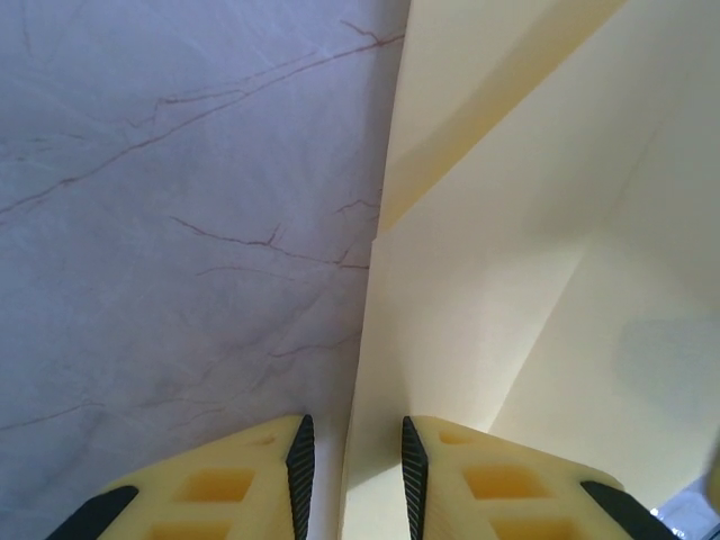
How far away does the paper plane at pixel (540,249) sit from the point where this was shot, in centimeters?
approx. 10.5 centimeters

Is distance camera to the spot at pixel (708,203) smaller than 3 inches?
nope

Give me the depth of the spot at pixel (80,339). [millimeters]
approx. 67 millimeters

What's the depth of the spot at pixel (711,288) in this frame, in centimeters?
approx. 16.7 centimeters

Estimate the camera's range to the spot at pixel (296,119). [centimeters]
approx. 7.3 centimeters

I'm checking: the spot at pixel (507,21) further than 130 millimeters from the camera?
nope

